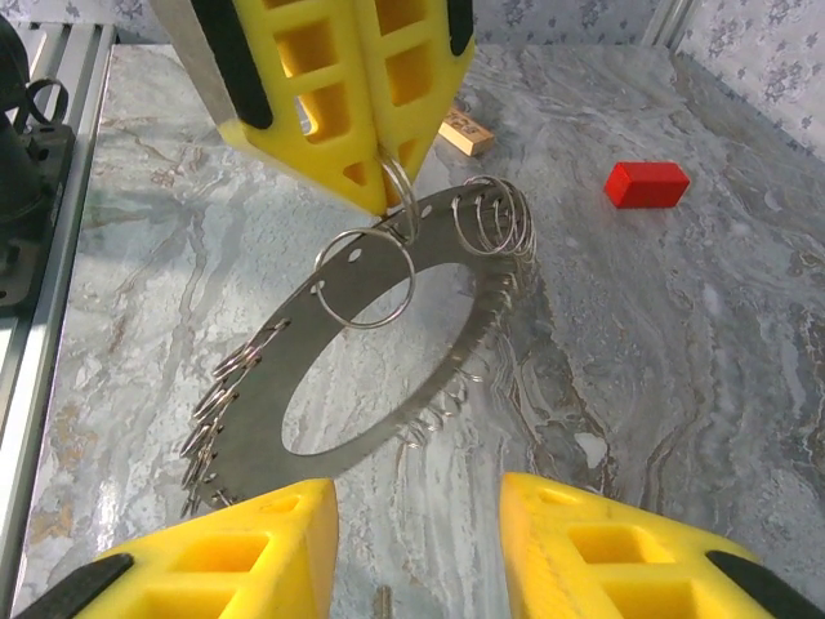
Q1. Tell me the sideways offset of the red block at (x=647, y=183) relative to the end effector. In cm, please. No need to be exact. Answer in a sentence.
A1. The sideways correction needed to align the end effector with the red block at (x=647, y=183) is 20 centimetres right.

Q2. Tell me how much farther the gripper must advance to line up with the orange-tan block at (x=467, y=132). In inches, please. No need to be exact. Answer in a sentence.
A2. The approach depth from the fingertips to the orange-tan block at (x=467, y=132) is about 17 inches.

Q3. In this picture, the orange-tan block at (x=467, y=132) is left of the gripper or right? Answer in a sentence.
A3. Horizontally, the orange-tan block at (x=467, y=132) is offset from the gripper to the right.

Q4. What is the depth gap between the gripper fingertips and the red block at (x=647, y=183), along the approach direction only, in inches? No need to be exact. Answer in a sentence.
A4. Counting only the direction the gripper points, the red block at (x=647, y=183) is ahead of the jaw tips by 14 inches.

